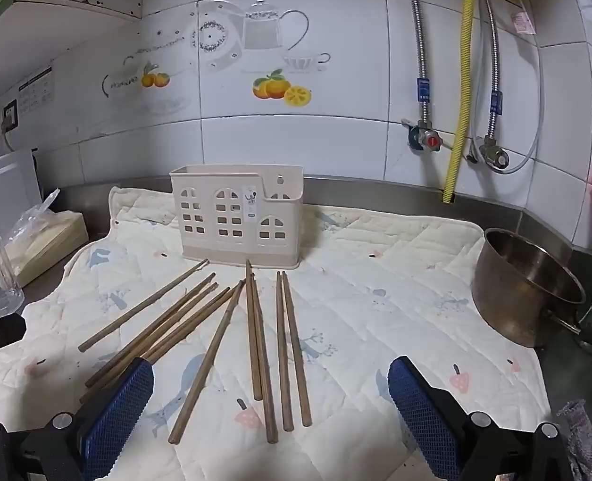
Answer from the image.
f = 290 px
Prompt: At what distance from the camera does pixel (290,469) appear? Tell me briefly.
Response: Roughly 16.3 centimeters from the viewpoint.

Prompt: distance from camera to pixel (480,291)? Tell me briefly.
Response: Roughly 33.9 centimeters.

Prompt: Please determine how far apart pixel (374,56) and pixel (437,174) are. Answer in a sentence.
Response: I'd say 23.4 centimeters.

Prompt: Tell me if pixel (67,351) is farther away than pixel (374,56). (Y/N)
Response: N

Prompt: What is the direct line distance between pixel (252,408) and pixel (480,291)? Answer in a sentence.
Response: They're about 32.8 centimeters apart.

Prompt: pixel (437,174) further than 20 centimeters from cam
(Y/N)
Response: Y

